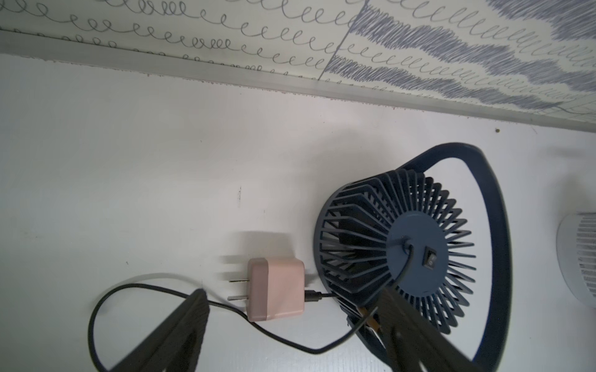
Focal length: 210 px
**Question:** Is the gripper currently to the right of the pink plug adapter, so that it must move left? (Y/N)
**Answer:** Y

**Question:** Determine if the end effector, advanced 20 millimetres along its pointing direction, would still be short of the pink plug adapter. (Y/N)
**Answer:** Y

